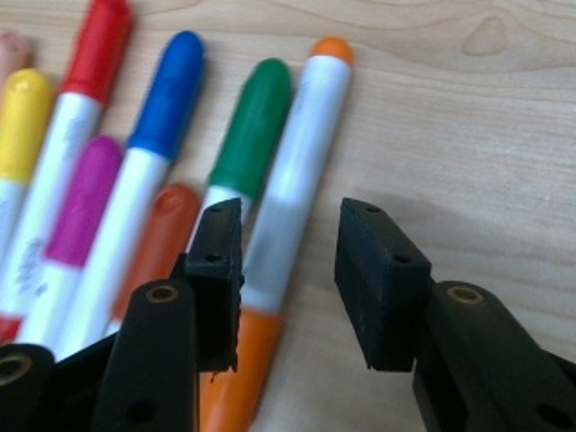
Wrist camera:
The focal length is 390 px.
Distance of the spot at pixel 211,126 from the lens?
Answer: 14.0 cm
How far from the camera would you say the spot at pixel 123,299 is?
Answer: 11.7 cm
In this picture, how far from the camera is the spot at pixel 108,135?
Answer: 13.4 cm
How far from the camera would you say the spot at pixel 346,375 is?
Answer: 11.7 cm
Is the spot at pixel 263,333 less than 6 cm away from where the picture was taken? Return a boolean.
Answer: False
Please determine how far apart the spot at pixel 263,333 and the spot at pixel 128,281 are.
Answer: 4.5 cm
